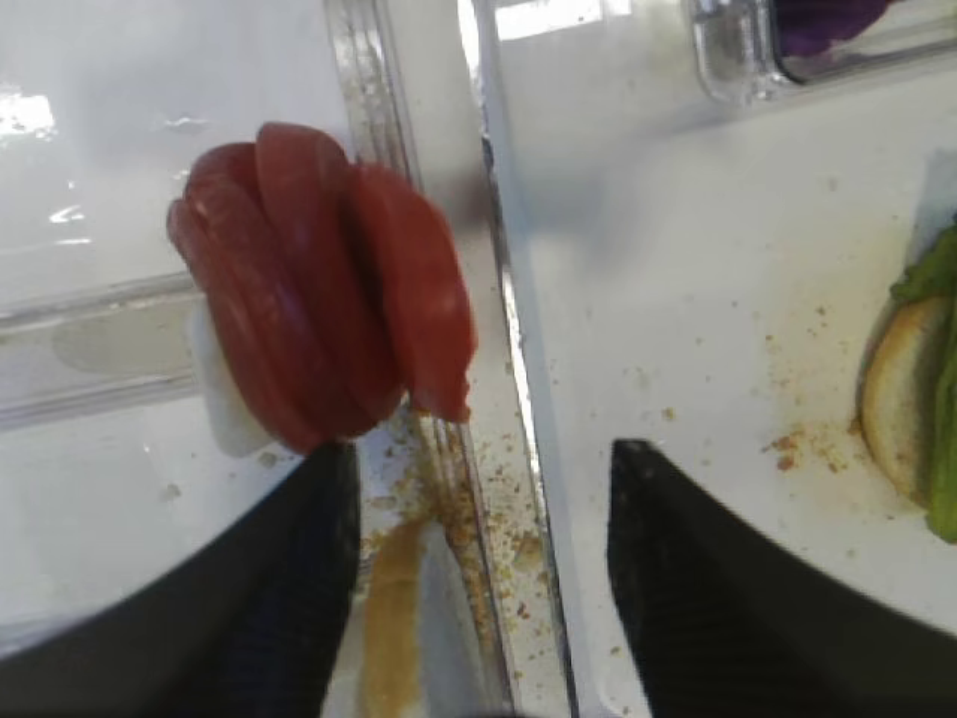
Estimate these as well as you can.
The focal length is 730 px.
- How long is it, the thin red tomato slice @ <404, 232>, in cm? Number only.
= 5.8
- From this vantage point, how far off is the thin red tomato slice @ <404, 232>, in cm? Number only.
= 14.7
